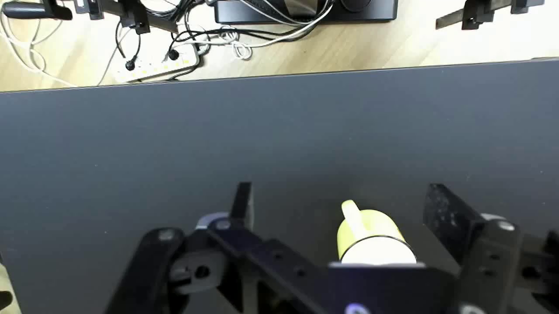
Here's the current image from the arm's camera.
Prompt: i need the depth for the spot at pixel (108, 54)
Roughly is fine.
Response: The camera sees the spot at pixel (108, 54) at a depth of 128 cm.

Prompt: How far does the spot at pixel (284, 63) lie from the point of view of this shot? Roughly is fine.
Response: The distance between the lens and the spot at pixel (284, 63) is 124 cm.

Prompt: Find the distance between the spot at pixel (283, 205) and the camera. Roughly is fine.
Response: The z-distance from the camera to the spot at pixel (283, 205) is 47 cm.

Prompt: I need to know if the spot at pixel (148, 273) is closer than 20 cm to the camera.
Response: Yes.

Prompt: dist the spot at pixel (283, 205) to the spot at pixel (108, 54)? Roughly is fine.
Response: A straight line from the spot at pixel (283, 205) to the spot at pixel (108, 54) would be 118 cm long.

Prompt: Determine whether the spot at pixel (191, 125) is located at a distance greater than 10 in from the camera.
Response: Yes.

